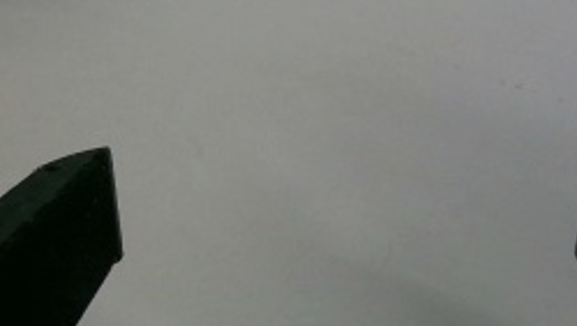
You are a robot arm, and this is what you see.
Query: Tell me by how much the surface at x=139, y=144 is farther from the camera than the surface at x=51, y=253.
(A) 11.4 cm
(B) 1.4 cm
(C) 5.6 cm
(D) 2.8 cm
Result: (A)
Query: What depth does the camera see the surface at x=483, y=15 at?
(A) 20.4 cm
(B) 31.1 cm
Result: (A)
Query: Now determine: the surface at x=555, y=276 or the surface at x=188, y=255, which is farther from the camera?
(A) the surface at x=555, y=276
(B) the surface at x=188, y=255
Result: (B)
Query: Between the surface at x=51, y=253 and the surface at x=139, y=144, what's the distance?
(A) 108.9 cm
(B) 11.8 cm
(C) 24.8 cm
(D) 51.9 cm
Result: (B)
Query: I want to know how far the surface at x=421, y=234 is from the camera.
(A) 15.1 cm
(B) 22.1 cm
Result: (A)
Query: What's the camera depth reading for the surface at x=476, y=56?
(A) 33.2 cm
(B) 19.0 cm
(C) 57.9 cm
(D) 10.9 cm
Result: (B)
